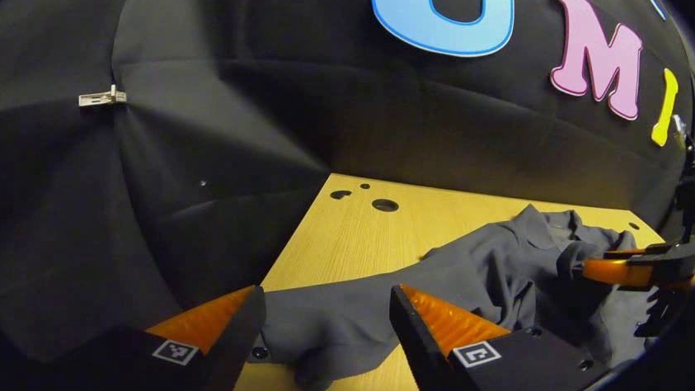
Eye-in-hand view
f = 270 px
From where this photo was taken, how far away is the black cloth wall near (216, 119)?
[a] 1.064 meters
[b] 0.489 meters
b
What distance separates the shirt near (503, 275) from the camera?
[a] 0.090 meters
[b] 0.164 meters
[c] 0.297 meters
c
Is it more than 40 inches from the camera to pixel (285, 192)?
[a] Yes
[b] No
b
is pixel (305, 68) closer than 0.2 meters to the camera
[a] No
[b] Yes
a
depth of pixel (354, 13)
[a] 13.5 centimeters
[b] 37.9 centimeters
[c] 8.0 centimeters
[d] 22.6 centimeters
b
